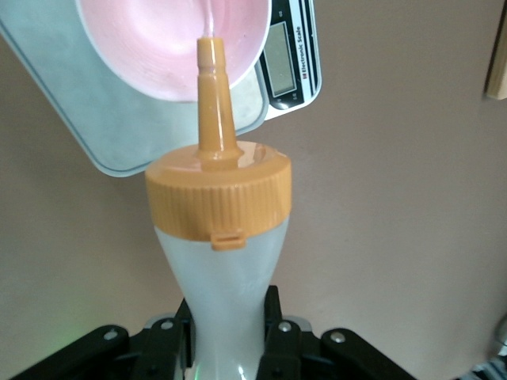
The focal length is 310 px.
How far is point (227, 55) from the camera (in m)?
0.15
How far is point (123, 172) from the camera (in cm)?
24.8
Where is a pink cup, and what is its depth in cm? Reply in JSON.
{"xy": [145, 39], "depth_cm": 18.7}
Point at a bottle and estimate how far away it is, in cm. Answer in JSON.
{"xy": [219, 191], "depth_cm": 8.8}
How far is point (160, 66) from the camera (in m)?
0.17
